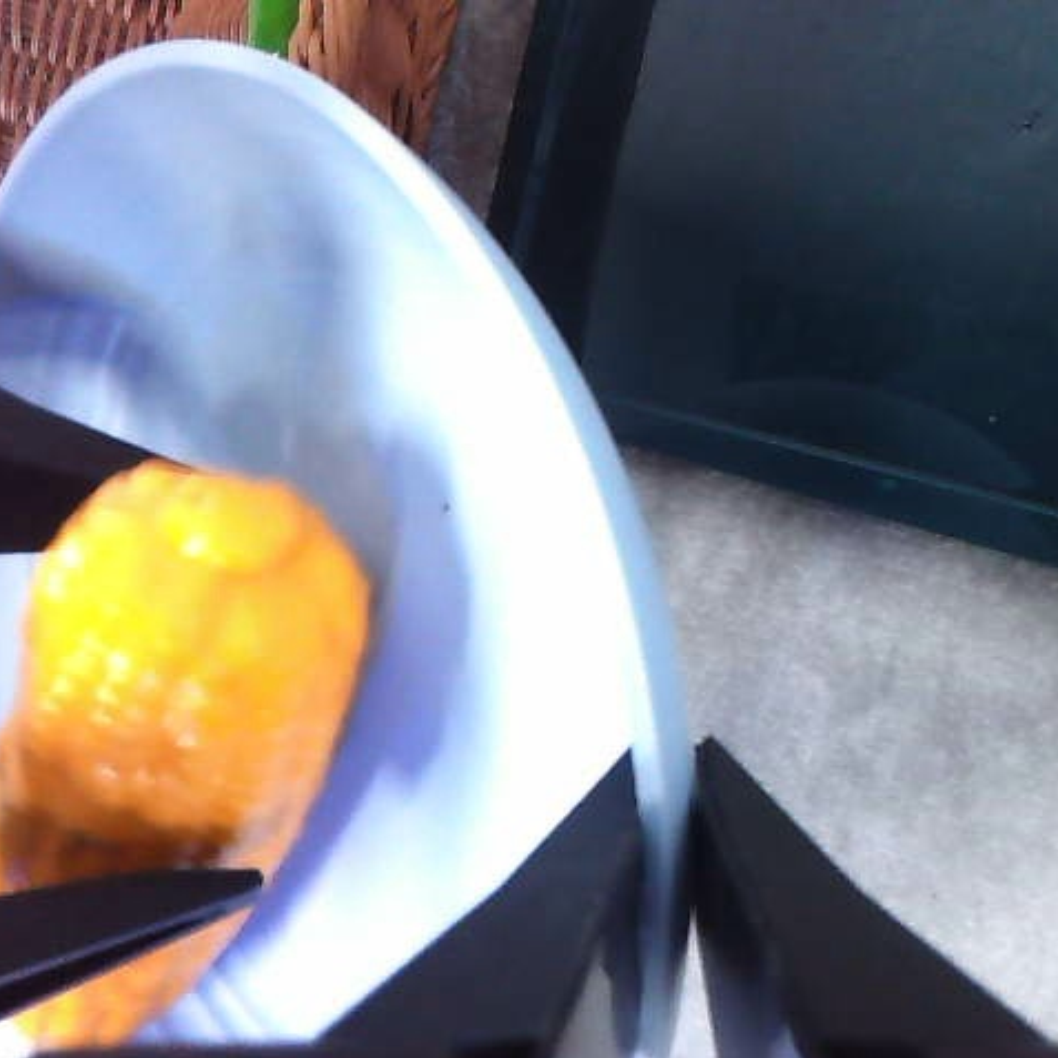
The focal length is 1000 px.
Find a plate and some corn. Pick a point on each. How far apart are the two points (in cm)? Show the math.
Plate: pixel (497, 420), depth ≈ 13.0 cm
Corn: pixel (165, 710), depth ≈ 12.1 cm
Offset across the image ≈ 5.3 cm
Depth offset = 13.0 − 12.1 = 0.9 cm
Total distance = √(offset across the image² + depth offset²) = √(5.3² + 0.9²) = 5.4 cm
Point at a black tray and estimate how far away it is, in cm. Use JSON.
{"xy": [988, 265], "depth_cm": 20.3}
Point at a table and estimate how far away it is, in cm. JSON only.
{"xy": [943, 733], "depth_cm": 20.4}
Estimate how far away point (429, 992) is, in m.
0.070
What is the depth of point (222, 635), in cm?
12.3
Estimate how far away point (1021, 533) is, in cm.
19.5
